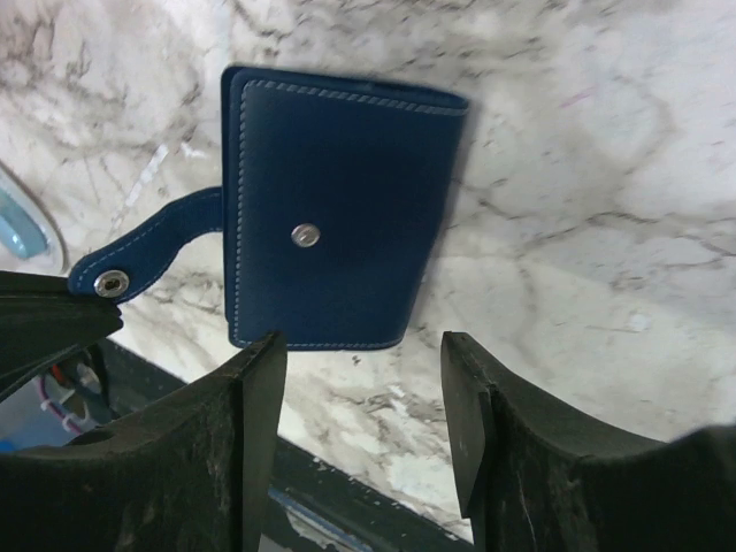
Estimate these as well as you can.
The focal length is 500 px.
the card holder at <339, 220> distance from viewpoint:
6.6in
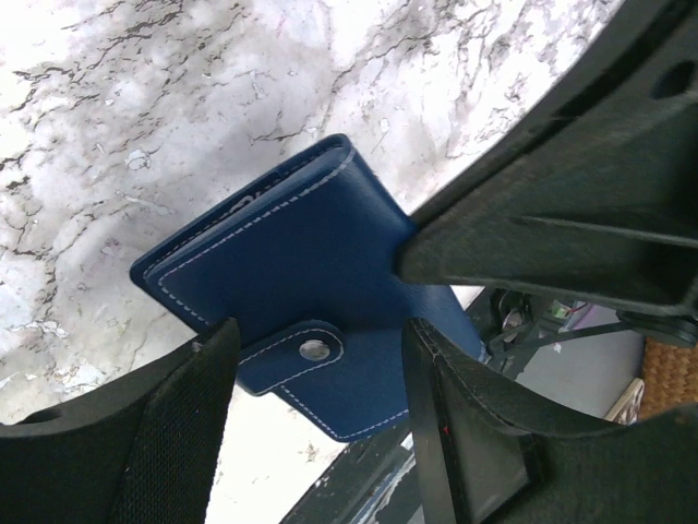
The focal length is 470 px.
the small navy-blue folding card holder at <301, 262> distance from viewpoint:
5.4in
